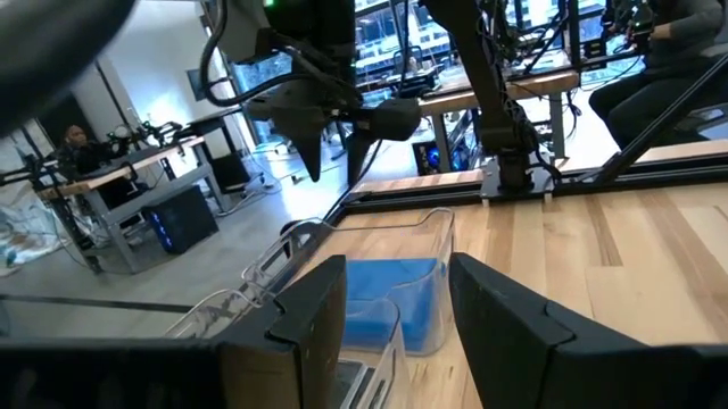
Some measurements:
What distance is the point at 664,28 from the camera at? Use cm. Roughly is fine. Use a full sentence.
The point at 664,28 is at a depth of 204 cm.
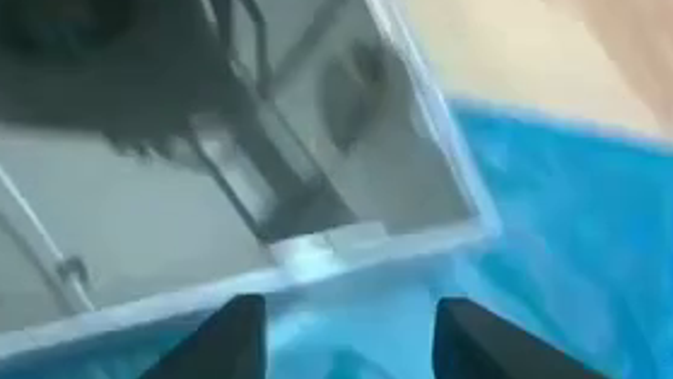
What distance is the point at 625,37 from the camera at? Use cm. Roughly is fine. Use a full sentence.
The point at 625,37 is at a depth of 19 cm.
